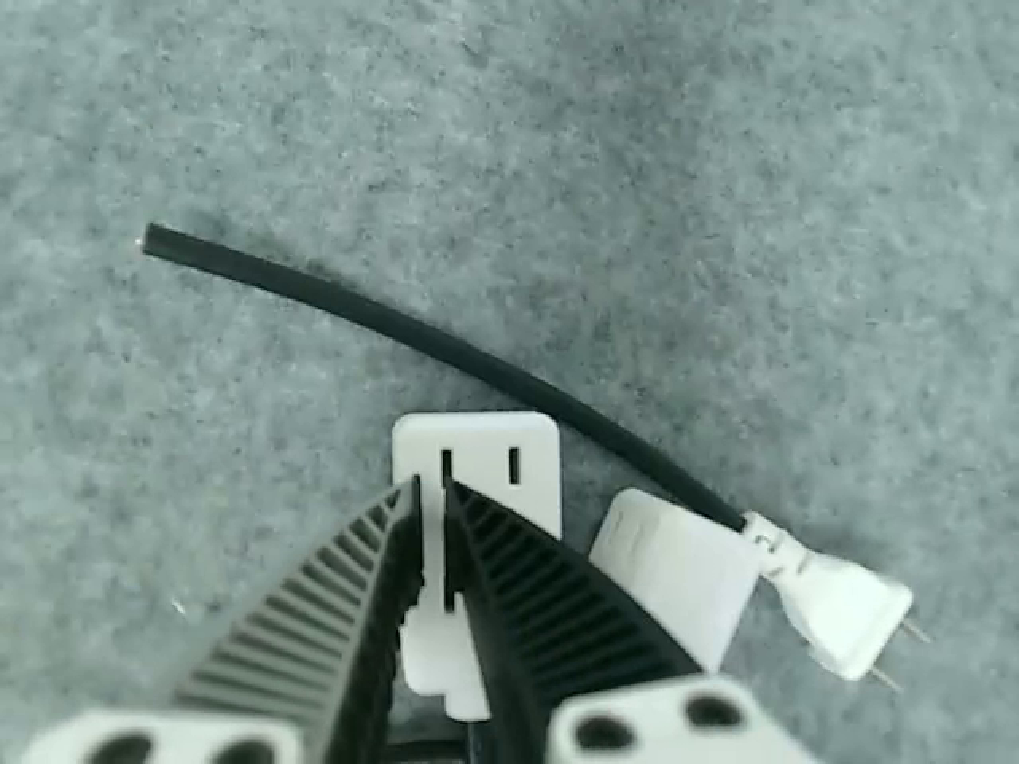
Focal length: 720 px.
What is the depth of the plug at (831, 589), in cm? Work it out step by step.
True size ≈ 1.7 cm
Edges: (807, 640), (845, 561)
Size in pixels = √((845 - 807)² + (640 - 561)²) = 88 px
Distance = focal length · true size / size in pixels = 720 · 1.7 / 88 = 13.9 cm
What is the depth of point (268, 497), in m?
0.129
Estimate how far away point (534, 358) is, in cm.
14.0
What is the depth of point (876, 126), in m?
0.157
